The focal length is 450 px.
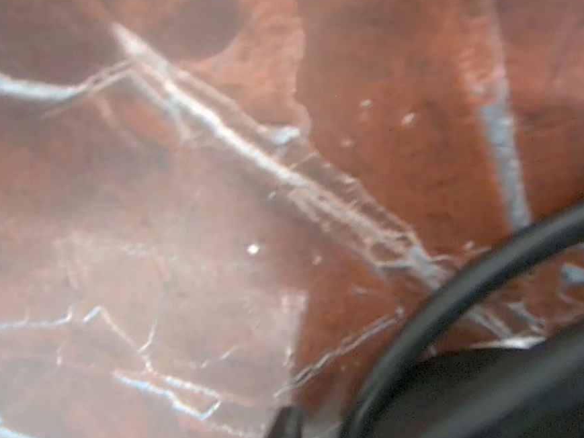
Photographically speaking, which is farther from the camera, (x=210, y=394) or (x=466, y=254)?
(x=210, y=394)

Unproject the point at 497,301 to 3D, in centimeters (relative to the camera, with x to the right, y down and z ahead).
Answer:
(3.8, 1.4, 8.0)

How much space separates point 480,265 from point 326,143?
0.034 meters

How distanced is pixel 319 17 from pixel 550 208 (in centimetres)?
4.7

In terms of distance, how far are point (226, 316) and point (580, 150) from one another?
0.238 ft

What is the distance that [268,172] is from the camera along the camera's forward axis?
0.081m

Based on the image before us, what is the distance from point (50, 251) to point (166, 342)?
0.030 metres

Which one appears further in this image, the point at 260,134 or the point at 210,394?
the point at 210,394

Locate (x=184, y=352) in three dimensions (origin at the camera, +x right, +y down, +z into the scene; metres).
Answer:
(-0.022, 0.027, 0.105)

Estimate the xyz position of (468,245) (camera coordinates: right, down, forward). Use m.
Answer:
(0.031, 0.004, 0.077)

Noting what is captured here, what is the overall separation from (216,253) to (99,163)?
2.7 centimetres

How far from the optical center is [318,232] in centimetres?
8.4

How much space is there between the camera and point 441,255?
3.11 inches

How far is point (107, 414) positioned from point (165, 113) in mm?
75

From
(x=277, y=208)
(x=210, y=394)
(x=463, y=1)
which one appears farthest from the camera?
(x=210, y=394)

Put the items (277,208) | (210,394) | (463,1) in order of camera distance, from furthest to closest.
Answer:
1. (210,394)
2. (277,208)
3. (463,1)

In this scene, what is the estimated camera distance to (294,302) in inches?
3.61

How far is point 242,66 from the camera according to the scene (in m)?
0.075

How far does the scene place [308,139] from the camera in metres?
0.077

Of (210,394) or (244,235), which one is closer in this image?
(244,235)

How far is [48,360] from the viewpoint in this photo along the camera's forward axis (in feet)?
0.383

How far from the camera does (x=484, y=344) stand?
3.32 inches

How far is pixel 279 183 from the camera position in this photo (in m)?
0.082
